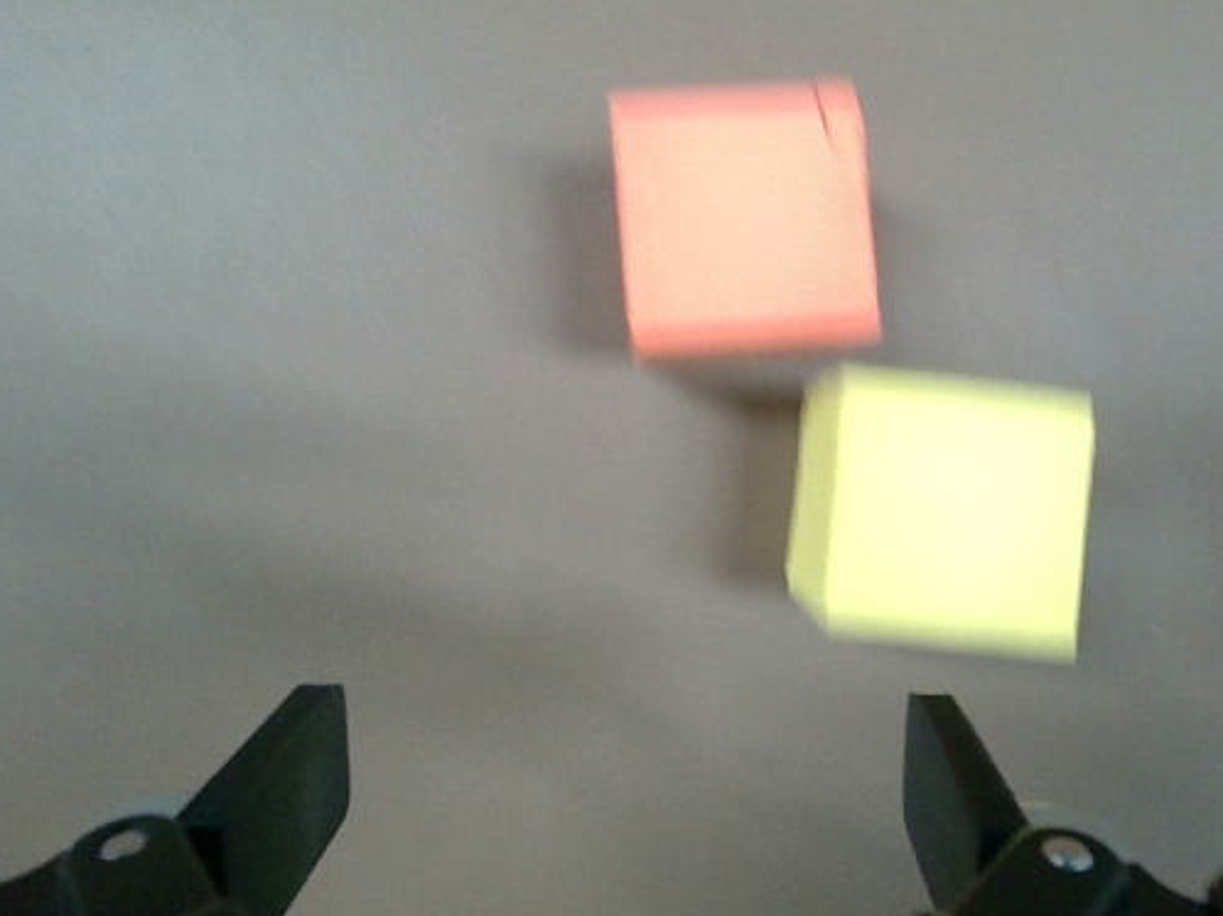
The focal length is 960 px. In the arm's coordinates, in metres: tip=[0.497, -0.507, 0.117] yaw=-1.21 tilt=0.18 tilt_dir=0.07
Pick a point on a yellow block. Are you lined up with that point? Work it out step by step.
Yellow block: at (939, 487)
Going straight down, the gripper lands at: (634, 622)
Error right in the image: about 0.075 m
Error up in the image: about 0.041 m
Image right, in the arm's axes = (cos(yaw), sin(yaw)) = (cos(-1.21), sin(-1.21)) = (0.353, -0.936)
Image up, in the arm's axes = (-sin(yaw), cos(yaw)) = (0.936, 0.353)
Move = error right * image right + error up * image up = 0.075 * (0.353, -0.936) + 0.041 * (0.936, 0.353) = (0.065, -0.056) m
Target = tip + move = (0.497, -0.507) + (0.065, -0.056) = (0.562, -0.563) m
Distance to move = sqrt(0.065^2 + (-0.056)^2) = 0.086 m
Lined up (within 0.02 m)? 0.086 >= 0.02, so no
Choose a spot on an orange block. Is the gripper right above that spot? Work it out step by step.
Orange block: at (742, 192)
Going straight down, the gripper lands at: (634, 622)
Error right in the image: about 0.028 m
Error up in the image: about 0.112 m
Image right, in the arm's axes = (cos(yaw), sin(yaw)) = (cos(-1.21), sin(-1.21)) = (0.353, -0.936)
Image up, in the arm's axes = (-sin(yaw), cos(yaw)) = (0.936, 0.353)
Move = error right * image right + error up * image up = 0.028 * (0.353, -0.936) + 0.112 * (0.936, 0.353) = (0.115, 0.013) m
Target = tip + move = (0.497, -0.507) + (0.115, 0.013) = (0.612, -0.494) m
Distance to move = sqrt(0.115^2 + 0.013^2) = 0.116 m
Lined up (within 0.02 m)? 0.116 >= 0.02, so no
